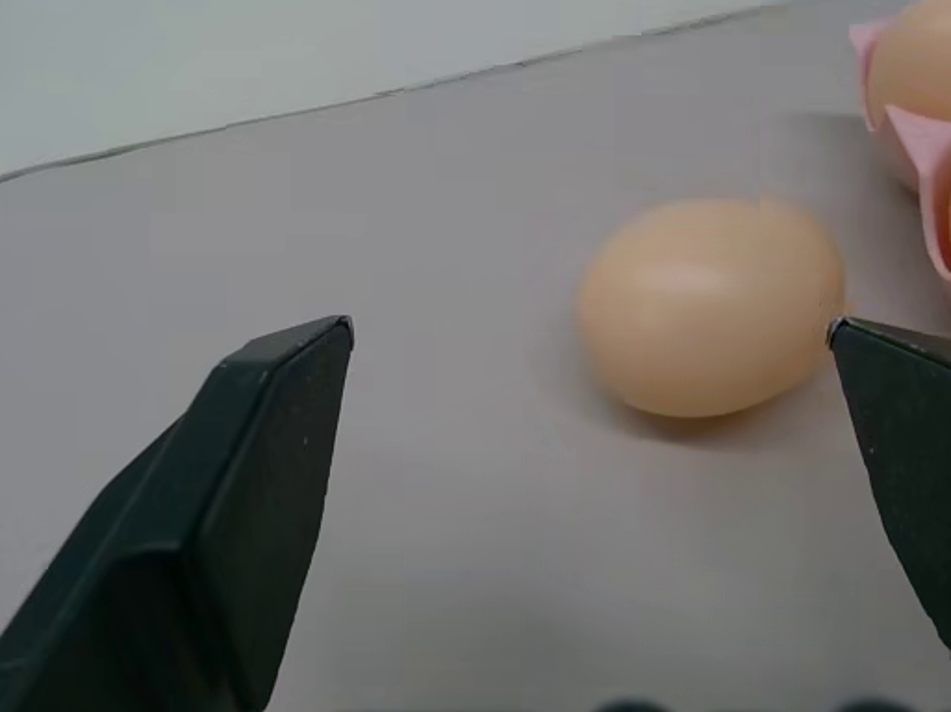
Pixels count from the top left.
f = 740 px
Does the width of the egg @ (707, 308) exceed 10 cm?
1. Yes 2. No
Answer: 2. No
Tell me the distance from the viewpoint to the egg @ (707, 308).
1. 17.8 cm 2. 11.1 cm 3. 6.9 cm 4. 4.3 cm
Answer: 2. 11.1 cm
